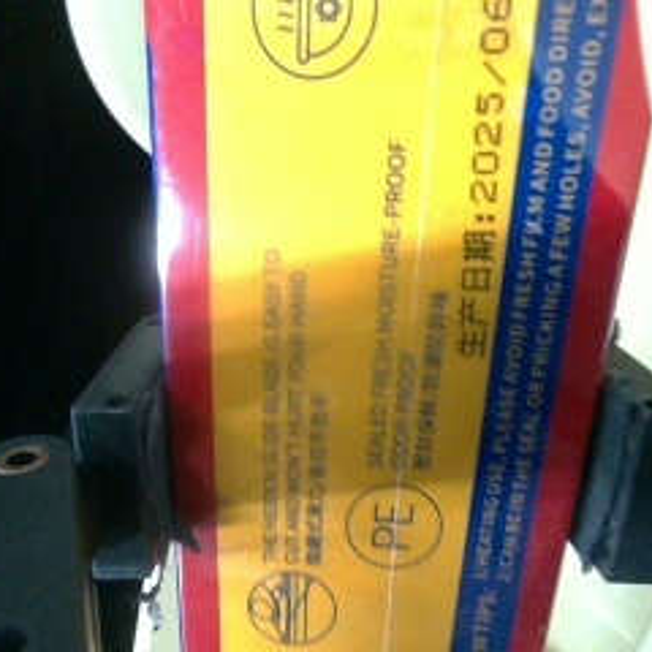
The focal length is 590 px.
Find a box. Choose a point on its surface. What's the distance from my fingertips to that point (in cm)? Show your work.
Where the fingertips would meet: pixel (344, 360), depth ~ 11.2 cm
Box: pixel (387, 327), depth ~ 7.6 cm
Ahead = object depth - fingertip depth = 7.6 - 11.2 = -3.6 cm
Right of the fingertips ~ 0.3 cm
Down from the fingertips ~ -0.6 cm
Distance = sqrt(ahead**2 + right**2 + down**2) = sqrt((-3.6)**2 + 0.3**2 + (-0.6)**2) = 3.7 cm
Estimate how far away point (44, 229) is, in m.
0.773
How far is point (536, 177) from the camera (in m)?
0.070
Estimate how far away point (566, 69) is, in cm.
6.6
